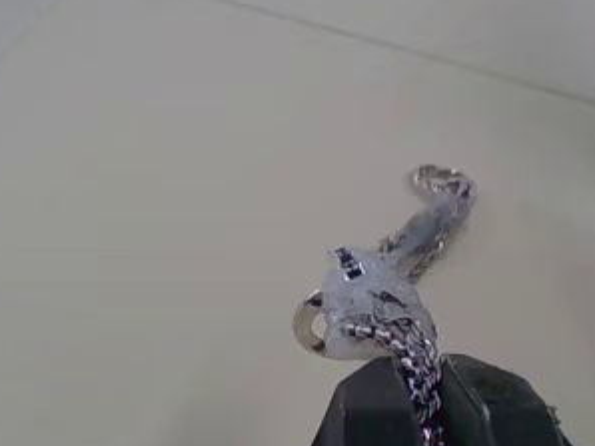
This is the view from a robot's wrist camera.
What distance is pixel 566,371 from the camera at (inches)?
About 7.2 in.

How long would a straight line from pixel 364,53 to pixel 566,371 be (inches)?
About 6.5 in.

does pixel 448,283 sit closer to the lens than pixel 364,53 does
Yep.

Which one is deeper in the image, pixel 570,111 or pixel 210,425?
Pixel 570,111.

